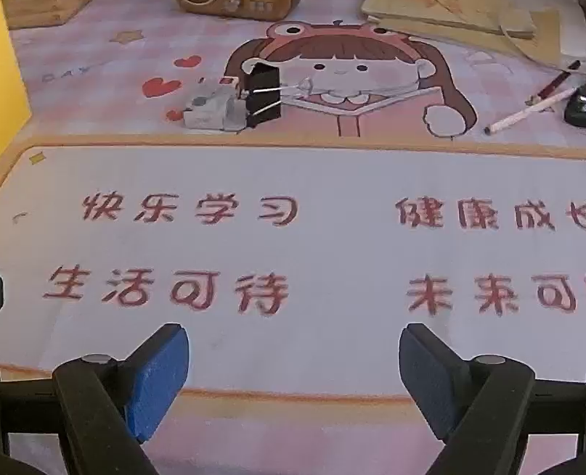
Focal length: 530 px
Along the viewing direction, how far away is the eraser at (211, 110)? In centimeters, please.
37.5 centimeters
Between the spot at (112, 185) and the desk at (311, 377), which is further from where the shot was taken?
The spot at (112, 185)
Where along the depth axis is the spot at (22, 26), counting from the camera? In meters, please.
0.546 meters
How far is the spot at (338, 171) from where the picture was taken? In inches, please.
13.7 inches
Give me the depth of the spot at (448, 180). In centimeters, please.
34.0 centimeters
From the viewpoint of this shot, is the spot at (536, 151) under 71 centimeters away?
Yes
